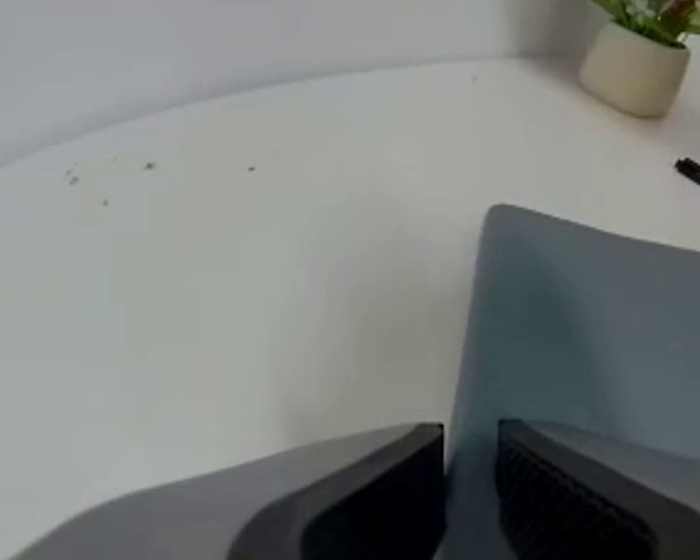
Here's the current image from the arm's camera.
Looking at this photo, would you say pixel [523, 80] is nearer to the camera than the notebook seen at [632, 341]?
nope
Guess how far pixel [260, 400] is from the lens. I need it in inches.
5.4 in from the camera.
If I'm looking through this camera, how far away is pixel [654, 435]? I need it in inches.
Looks like 4.1 in.
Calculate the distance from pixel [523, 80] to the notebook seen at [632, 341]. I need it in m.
It's about 0.307 m.
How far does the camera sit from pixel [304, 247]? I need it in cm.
About 18.0 cm from the camera.
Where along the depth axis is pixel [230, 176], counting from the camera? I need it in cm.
Maybe 21.7 cm.
